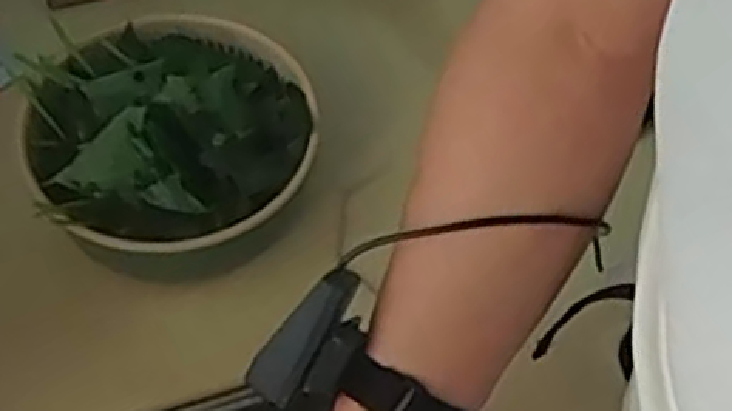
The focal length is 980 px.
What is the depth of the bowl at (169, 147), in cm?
69.8
